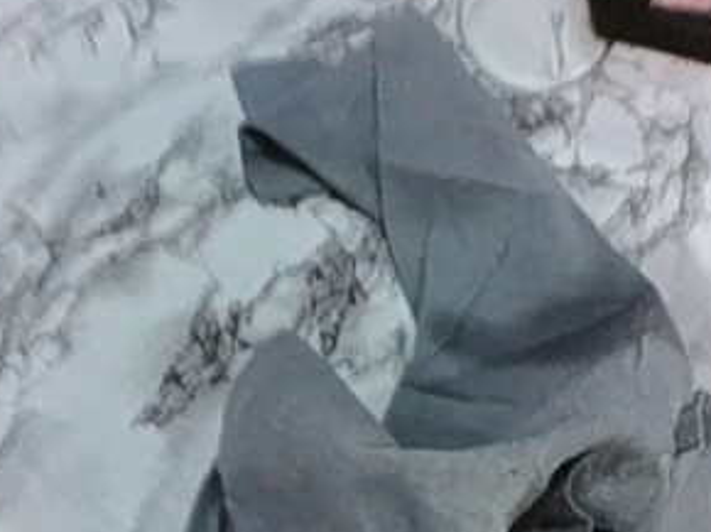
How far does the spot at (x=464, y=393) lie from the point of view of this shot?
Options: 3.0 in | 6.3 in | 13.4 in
13.4 in
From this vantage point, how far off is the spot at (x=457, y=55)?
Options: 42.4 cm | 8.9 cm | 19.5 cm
42.4 cm
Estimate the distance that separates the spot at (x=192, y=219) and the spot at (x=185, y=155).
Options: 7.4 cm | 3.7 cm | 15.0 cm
3.7 cm
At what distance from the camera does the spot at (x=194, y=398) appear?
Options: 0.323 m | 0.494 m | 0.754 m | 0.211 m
0.323 m
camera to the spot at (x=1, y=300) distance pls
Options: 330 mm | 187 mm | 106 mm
330 mm
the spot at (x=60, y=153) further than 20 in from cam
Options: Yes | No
No
